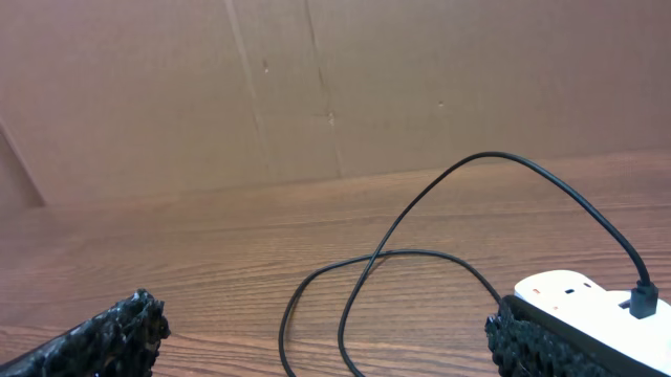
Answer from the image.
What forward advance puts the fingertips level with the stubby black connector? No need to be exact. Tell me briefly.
Around 10 centimetres to go.
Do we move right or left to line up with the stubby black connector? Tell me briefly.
Right, as far as I can tell.
